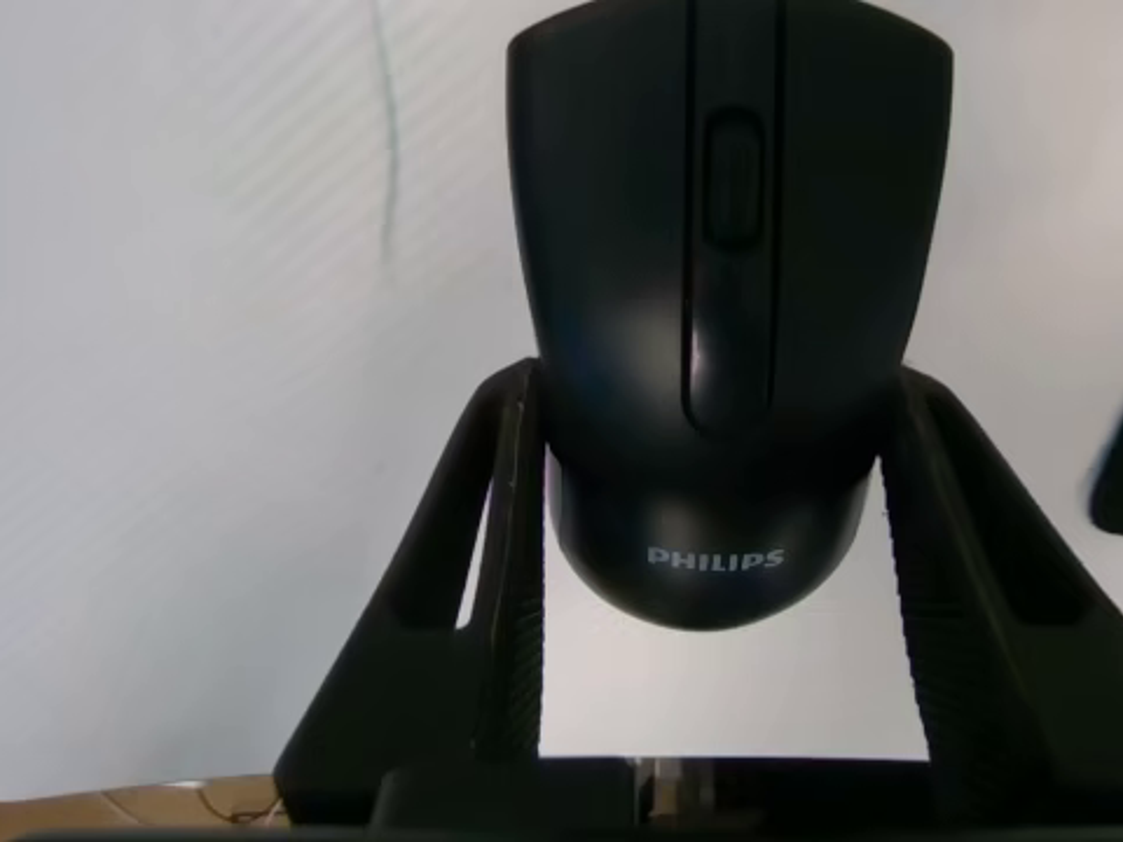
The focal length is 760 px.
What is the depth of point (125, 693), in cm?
24.9
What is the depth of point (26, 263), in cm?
18.1
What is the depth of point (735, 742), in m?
0.280
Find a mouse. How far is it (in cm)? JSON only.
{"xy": [726, 125], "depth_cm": 8.8}
